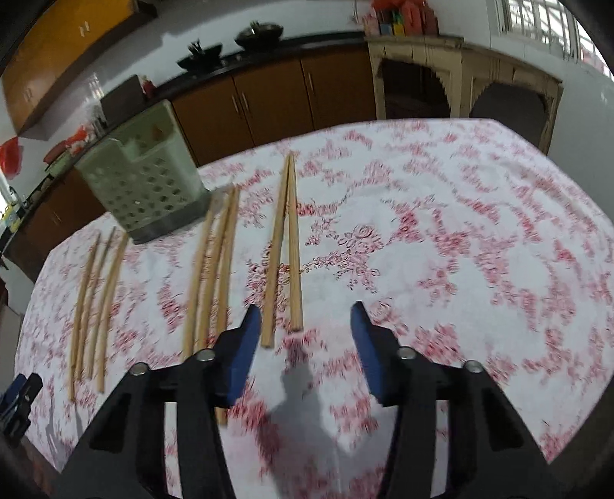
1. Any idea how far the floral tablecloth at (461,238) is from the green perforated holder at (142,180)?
approximately 33.2 cm
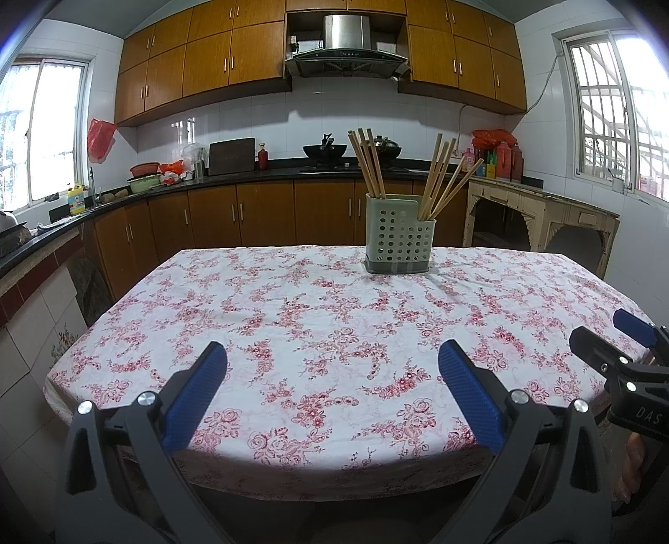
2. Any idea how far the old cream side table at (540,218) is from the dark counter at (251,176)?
approximately 164.0 cm
